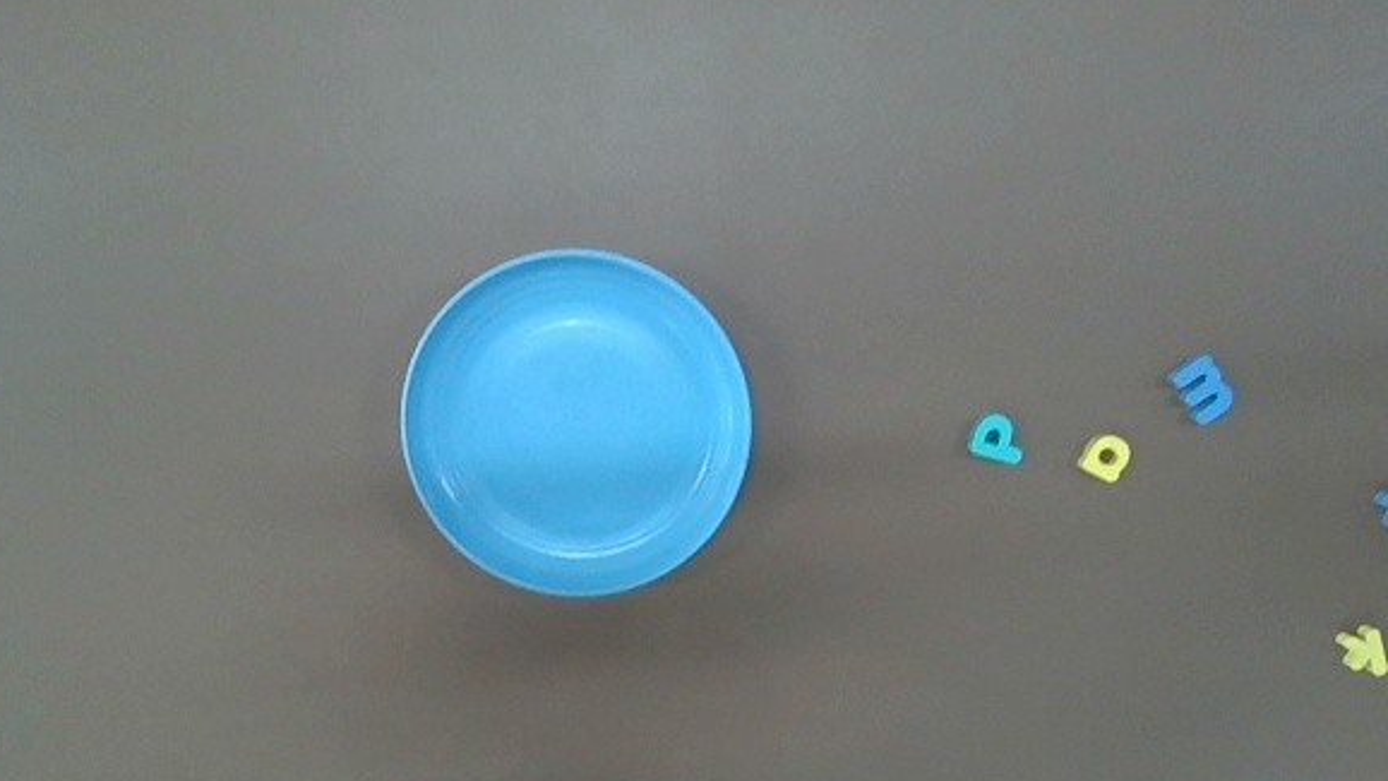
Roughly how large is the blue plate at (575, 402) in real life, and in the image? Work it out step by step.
True size ~ 19.6 cm
Edge pixels: (402, 422), (750, 422)
Size in pixels = 750 - 402 = 348 px
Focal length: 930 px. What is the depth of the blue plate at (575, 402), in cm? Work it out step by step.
Depth = focal length * true size / size in pixels = 930 * 19.6 / 348 = 52.4 cm
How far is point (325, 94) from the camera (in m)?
0.508
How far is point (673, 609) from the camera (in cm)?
57.5
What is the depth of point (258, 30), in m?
0.500
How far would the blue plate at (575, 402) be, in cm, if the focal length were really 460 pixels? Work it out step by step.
Depth = focal length * true size / size in pixels = 460 * 19.6 / 348 = 25.9 cm
